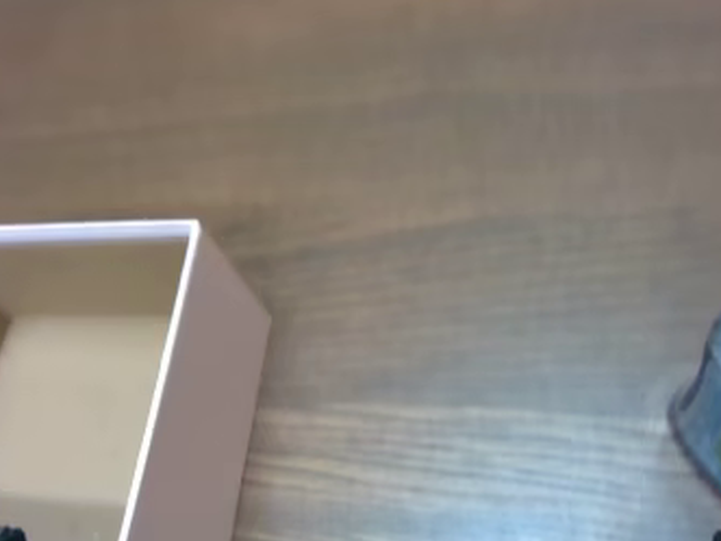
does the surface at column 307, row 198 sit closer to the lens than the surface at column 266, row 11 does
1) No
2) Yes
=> 2)
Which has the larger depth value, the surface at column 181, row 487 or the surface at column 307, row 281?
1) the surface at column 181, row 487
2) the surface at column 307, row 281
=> 2)
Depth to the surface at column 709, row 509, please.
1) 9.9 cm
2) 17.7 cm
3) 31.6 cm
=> 3)
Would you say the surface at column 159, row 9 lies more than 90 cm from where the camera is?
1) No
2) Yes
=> 1)
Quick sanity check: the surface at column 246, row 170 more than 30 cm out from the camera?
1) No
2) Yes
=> 2)
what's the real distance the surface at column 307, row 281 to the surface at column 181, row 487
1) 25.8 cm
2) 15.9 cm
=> 2)
